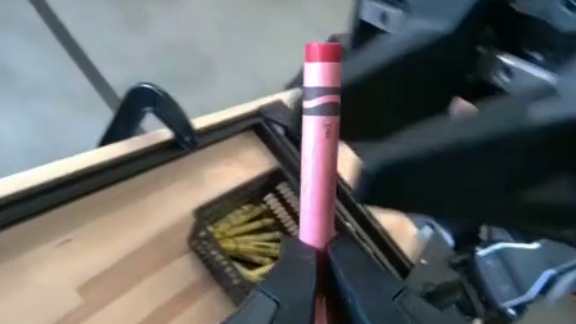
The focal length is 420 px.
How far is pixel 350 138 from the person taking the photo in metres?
0.121

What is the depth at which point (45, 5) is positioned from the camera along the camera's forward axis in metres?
1.736

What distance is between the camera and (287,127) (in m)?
0.619

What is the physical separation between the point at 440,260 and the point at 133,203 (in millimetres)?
441

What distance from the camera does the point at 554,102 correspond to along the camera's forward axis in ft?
0.307

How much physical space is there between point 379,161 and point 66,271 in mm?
333

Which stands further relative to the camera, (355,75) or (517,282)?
(517,282)

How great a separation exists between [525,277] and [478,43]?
415 millimetres

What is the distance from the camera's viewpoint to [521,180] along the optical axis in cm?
10.0

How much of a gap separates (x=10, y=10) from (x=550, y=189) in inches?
77.56

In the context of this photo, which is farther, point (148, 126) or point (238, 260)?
point (148, 126)

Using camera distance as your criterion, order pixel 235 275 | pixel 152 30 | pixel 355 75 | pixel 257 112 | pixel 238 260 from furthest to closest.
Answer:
1. pixel 152 30
2. pixel 257 112
3. pixel 238 260
4. pixel 235 275
5. pixel 355 75

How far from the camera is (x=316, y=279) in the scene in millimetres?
84

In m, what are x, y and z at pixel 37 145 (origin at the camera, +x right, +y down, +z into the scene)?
(-0.809, -0.051, 1.328)

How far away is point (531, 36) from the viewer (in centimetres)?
13.5

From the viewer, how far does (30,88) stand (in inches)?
56.94

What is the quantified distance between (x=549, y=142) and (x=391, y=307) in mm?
59

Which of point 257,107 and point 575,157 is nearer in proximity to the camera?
point 575,157

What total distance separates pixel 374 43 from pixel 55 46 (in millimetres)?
1822

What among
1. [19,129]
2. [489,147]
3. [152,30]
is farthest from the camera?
[152,30]

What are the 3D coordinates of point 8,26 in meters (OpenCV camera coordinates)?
(-1.047, -0.506, 1.557)

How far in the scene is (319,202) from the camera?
97 millimetres

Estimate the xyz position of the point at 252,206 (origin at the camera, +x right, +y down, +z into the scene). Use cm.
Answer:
(-4.3, 5.4, 49.8)
